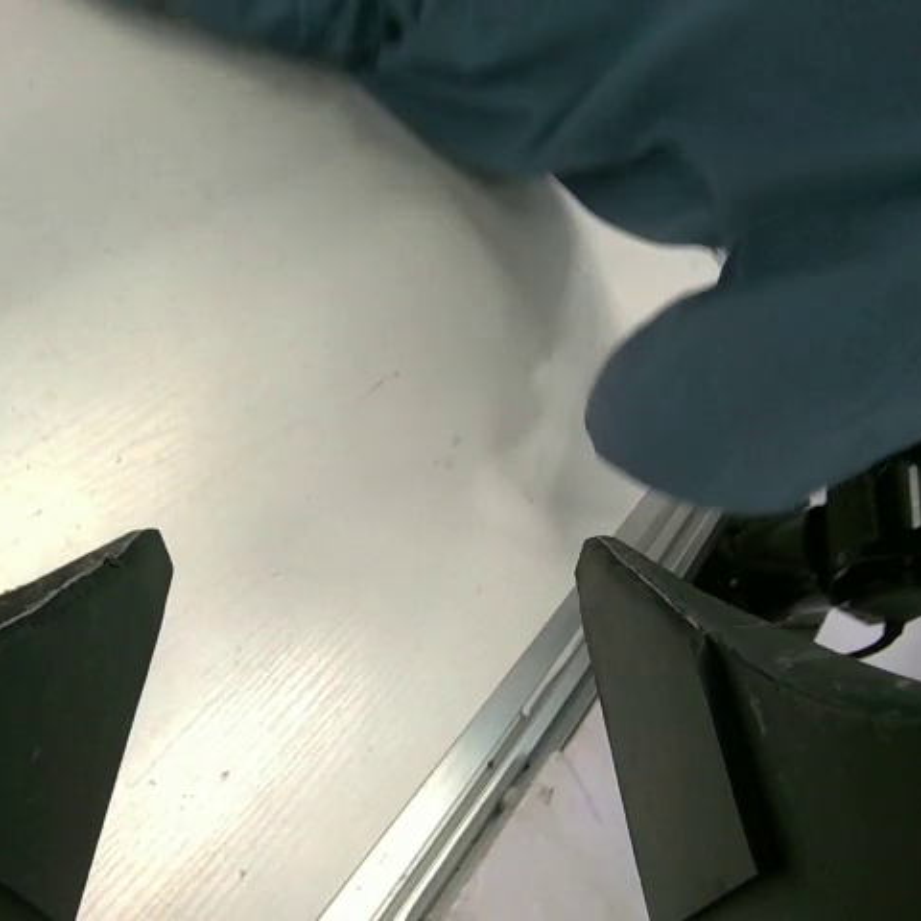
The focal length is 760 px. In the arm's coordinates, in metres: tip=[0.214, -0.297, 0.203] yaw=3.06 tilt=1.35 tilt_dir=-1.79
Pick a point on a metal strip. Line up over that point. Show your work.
Metal strip: pixel (403, 873)
Going straight down, the gripper lands at: (143, 676)
Offset right in the image ≈ 0.122 m
Offset up in the image ≈ -0.073 m
Image right, in the arm's axes = (cos(yaw), sin(yaw)) = (cos(3.06), sin(3.06)) = (-0.997, 0.082)
Image up, in the arm's axes = (-sin(yaw), cos(yaw)) = (-0.082, -0.997)
Move = offset right × image right + offset up × image up = 0.122 × (-0.997, 0.082) + (-0.073) × (-0.082, -0.997) = (-0.116, 0.083) m
Goal = tip + move = (0.214, -0.297) + (-0.116, 0.083) = (0.098, -0.214) m
Length of the move = √((-0.116)² + 0.083²) = 0.143 m
Lined up before the move (within 0.02 m)? 0.143 ≥ 0.02, so no
